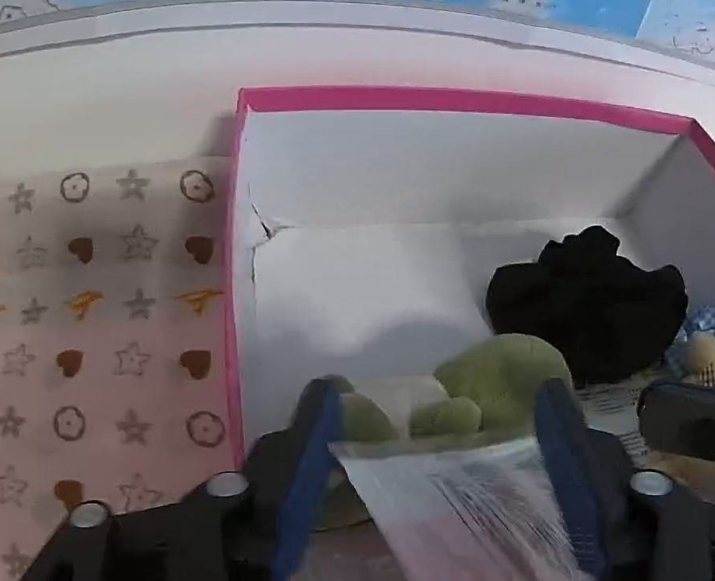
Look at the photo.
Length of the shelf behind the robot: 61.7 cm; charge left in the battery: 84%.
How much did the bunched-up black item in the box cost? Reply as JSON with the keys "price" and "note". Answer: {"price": null, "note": "The price can't be told from the photo."}
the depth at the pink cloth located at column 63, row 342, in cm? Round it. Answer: Its depth is about 25 centimeters.
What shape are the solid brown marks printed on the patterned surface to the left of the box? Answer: Heart-shaped
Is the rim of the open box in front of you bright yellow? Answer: No, the rim of the box is pink.
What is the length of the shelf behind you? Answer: 61.7 cm
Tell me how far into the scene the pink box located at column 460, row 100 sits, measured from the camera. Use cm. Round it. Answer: That's 24 centimeters.
